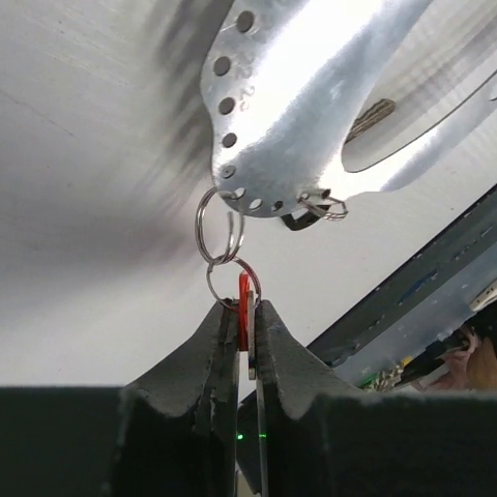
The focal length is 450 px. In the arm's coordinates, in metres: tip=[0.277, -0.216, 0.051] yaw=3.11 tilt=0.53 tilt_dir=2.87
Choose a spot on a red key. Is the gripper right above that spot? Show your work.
Red key: at (242, 312)
Going straight down, the gripper lands at: (207, 241)
Gap right in the image ≈ -0.005 m (as if seen from straight overhead; perspective puts the point's pixel right of the landing spot)
Gap up in the image ≈ 0.016 m (as if seen from straight overhead; perspective puts the point's pixel below the landing spot)
Image right, in the arm's axes = (cos(yaw), sin(yaw)) = (cos(3.11), sin(3.11)) = (-1.000, 0.032)
Image up, in the arm's axes = (-sin(yaw), cos(yaw)) = (-0.032, -1.000)
Move = gap right * image right + gap up * image up = -0.005 * (-1.000, 0.032) + 0.016 * (-0.032, -1.000) = (0.004, -0.016) m
New position = tip + move = (0.277, -0.216) + (0.004, -0.016) = (0.281, -0.232) m
Distance to move = sqrt(0.004^2 + (-0.016)^2) = 0.016 m
Lined up (within 0.02 m)? 0.016 < 0.02, so yes
